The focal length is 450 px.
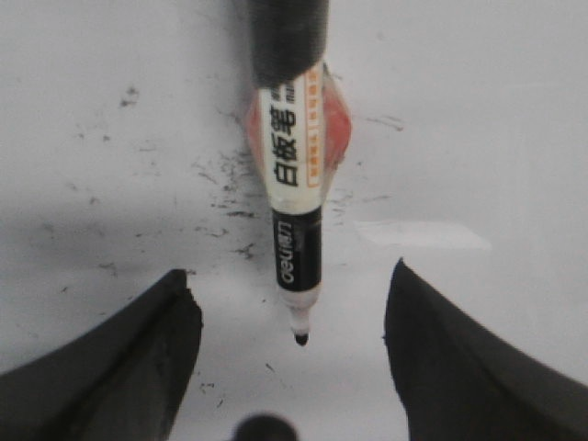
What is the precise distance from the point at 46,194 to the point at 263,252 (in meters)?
0.074

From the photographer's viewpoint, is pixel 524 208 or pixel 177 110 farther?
pixel 524 208

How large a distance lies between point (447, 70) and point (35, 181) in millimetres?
131

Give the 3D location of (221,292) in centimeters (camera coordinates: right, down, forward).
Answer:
(-2.8, 3.5, 17.2)

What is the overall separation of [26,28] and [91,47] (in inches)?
0.66

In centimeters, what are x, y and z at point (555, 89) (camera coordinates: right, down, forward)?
(7.5, -3.2, 13.1)

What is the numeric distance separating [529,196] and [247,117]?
97mm

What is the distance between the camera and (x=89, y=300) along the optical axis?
0.568ft

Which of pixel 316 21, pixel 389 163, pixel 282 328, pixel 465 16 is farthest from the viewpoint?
pixel 282 328

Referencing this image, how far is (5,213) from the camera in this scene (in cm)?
15.1

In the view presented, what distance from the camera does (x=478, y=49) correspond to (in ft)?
0.410

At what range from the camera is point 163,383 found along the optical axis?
0.305ft

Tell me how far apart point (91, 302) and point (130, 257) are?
0.029 meters

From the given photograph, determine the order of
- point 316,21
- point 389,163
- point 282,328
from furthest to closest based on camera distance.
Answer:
1. point 282,328
2. point 389,163
3. point 316,21

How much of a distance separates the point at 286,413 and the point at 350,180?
0.424 ft

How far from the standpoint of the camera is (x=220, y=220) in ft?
0.503

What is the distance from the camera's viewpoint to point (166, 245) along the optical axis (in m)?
0.159

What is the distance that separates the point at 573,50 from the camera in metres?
0.125

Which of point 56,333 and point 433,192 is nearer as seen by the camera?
point 433,192

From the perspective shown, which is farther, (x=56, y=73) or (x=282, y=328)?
(x=282, y=328)

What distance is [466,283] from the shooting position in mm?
172

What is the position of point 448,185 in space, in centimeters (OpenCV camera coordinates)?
(5.0, -0.5, 14.8)

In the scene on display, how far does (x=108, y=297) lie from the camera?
17.2cm
